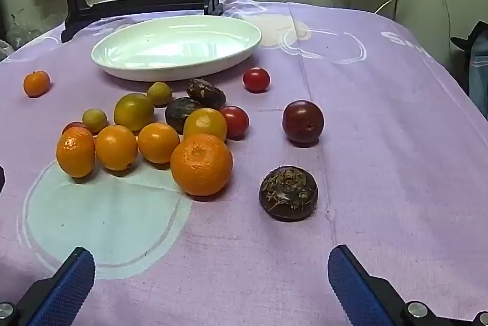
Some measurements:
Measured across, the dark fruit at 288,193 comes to 41mm.
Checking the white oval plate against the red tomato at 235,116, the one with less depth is the red tomato.
